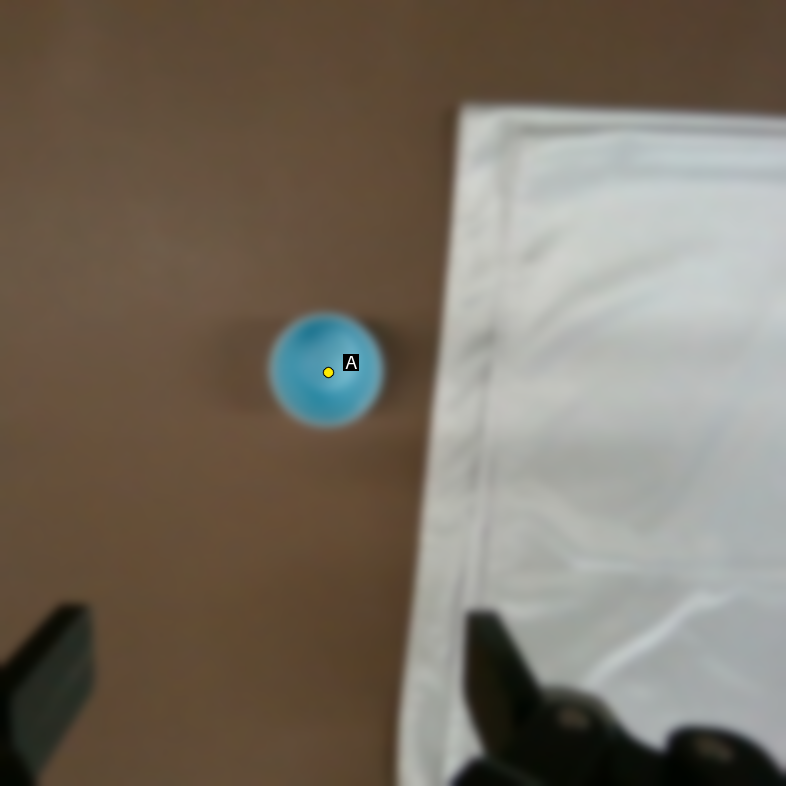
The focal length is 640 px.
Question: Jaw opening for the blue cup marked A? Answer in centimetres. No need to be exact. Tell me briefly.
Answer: About 9 centimeters.

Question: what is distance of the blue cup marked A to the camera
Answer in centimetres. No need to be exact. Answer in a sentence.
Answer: The camera is 51 centimeters from the blue cup marked A.

